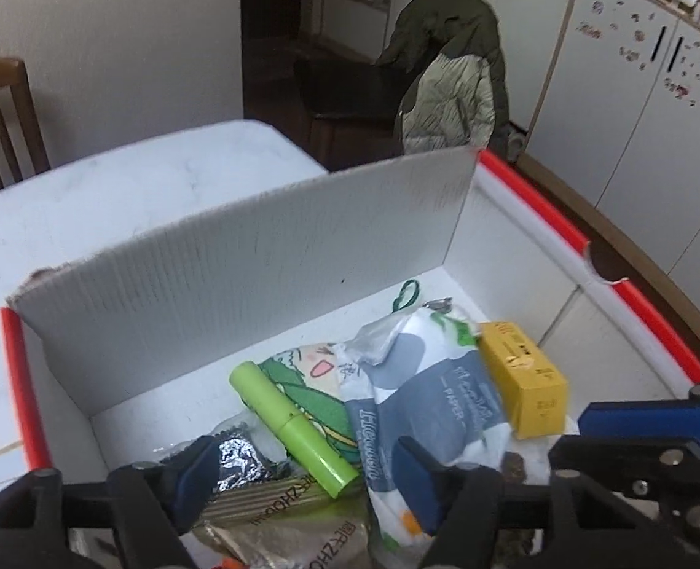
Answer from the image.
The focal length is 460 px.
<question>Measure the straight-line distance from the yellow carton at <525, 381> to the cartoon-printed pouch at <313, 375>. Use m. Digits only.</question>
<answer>0.112</answer>
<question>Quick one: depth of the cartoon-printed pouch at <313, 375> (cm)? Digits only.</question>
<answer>22.7</answer>
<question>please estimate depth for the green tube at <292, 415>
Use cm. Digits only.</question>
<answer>20.8</answer>
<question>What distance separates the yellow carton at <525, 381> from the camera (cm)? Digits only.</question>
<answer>22.6</answer>
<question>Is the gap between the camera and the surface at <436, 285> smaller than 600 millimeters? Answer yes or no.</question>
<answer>Yes.</answer>
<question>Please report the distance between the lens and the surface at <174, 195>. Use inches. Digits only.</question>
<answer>14.9</answer>
